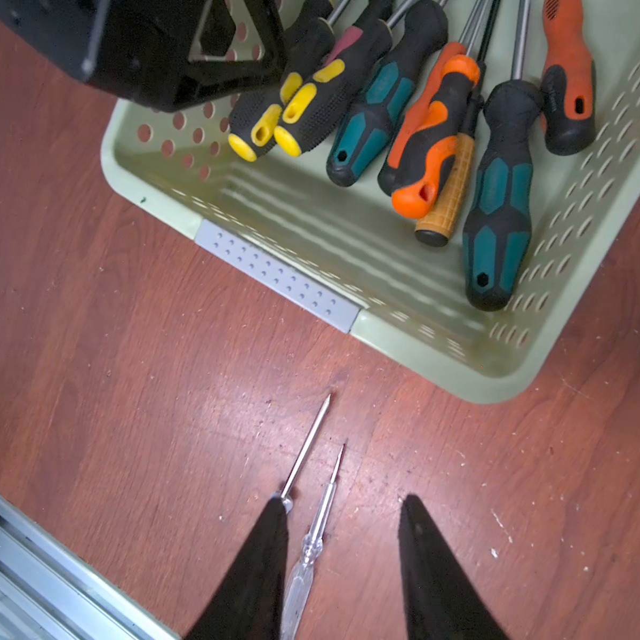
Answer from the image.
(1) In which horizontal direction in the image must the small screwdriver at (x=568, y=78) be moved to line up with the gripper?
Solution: Left.
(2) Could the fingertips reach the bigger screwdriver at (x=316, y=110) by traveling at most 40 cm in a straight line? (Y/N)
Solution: Y.
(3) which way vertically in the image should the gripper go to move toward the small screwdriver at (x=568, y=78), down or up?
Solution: Up.
